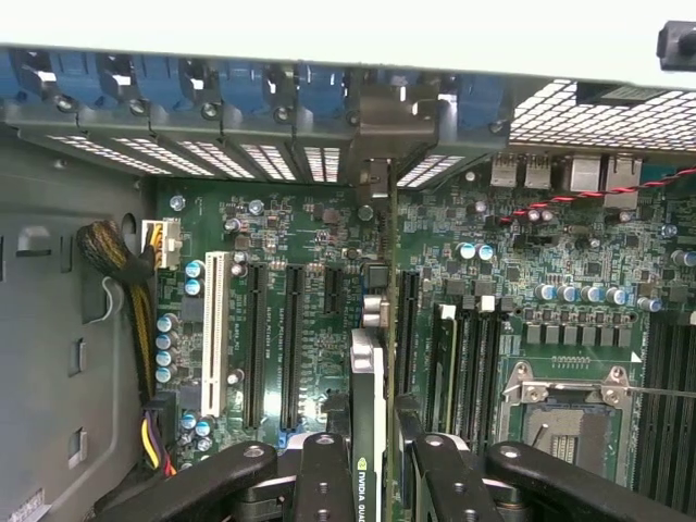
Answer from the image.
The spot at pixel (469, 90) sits 110 mm from the camera.
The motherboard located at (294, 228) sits 234 mm from the camera.
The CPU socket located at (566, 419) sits 243 mm from the camera.
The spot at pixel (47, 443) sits 161 mm from the camera.
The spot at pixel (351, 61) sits 81 mm from the camera.
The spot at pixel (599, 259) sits 240 mm from the camera.
